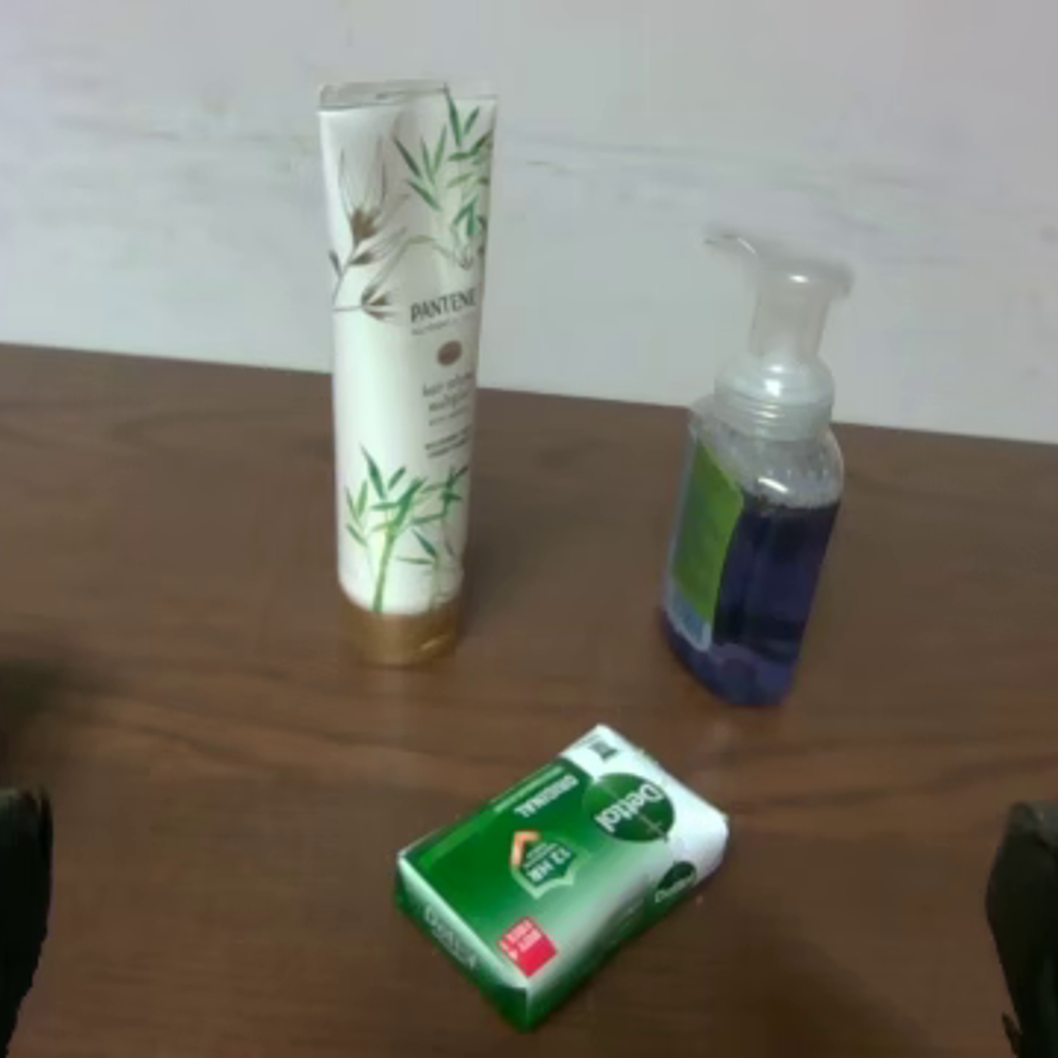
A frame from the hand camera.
Relative to the tube, is the bottle on the left or the right in the image?

right

Answer right or left: where is the green soap pack relative to the bottle in the photo?

left

Looking from the green soap pack in the image, is the bottle up or down?

up

Picture-wise, is the green soap pack up or down from the tube?

down

Suppose the fingers open to 0.02m. Is the tube too wide to slip between them?

yes

Can you tell me if the green soap pack is too wide for a gripper that opens to 0.07m?

no

